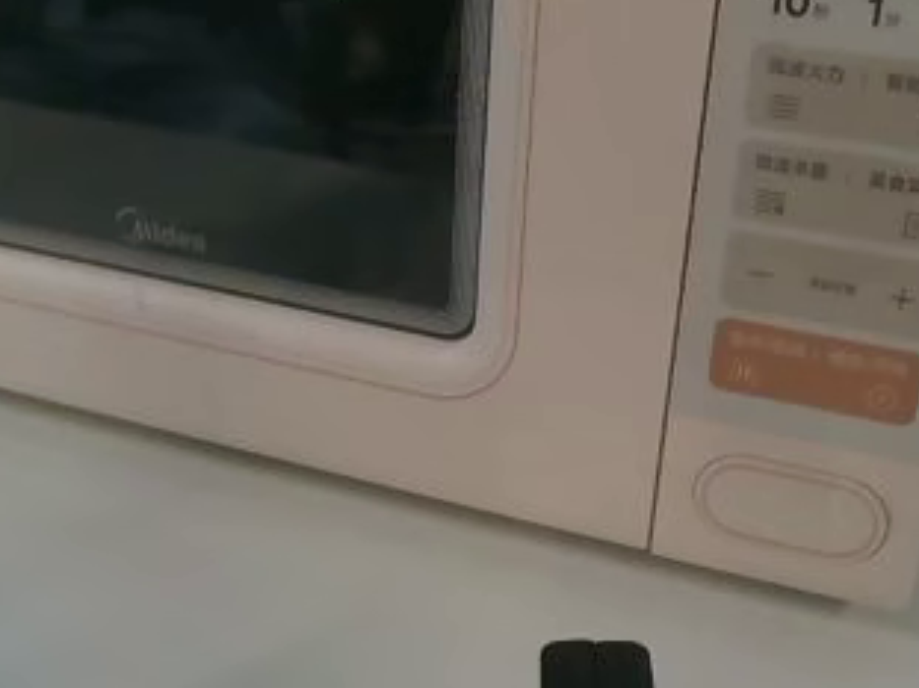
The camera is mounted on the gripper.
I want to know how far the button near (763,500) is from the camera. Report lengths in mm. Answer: 350 mm
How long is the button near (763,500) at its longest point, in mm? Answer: 55 mm
